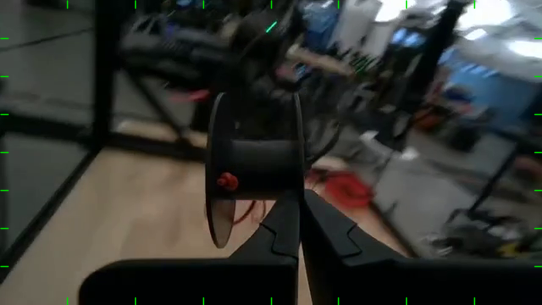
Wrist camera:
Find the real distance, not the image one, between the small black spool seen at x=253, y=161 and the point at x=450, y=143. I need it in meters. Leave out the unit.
5.49
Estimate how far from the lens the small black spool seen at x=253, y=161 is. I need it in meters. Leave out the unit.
0.12
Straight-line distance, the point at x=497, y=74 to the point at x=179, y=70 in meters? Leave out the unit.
5.04
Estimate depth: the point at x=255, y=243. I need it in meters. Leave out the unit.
0.06
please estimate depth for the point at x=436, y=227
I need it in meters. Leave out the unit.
2.46
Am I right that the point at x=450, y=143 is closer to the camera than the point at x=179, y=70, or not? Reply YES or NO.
NO.
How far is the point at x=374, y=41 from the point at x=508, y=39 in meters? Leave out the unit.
2.00
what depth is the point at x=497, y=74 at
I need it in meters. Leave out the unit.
4.20
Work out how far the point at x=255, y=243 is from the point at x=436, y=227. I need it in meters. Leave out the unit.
2.89
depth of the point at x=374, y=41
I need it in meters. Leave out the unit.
4.09
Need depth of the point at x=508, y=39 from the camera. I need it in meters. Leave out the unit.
4.06
